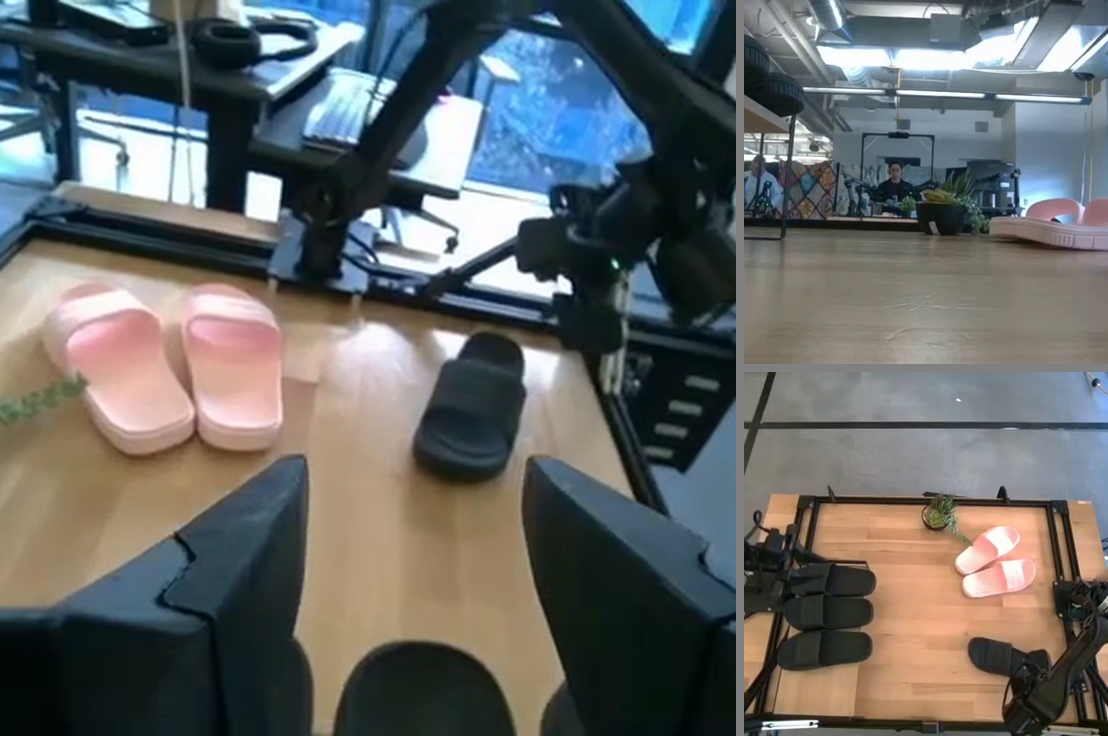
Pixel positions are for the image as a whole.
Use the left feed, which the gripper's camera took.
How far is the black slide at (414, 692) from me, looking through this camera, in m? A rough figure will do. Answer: It's roughly 0.27 m from the lens.
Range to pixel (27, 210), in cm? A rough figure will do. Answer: Depth: 86 cm.
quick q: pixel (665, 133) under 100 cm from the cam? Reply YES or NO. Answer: YES
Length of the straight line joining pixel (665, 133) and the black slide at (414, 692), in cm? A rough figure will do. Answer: roughly 48 cm
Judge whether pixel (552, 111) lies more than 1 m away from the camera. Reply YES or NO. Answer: YES
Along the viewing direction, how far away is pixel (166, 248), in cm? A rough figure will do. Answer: 87 cm.
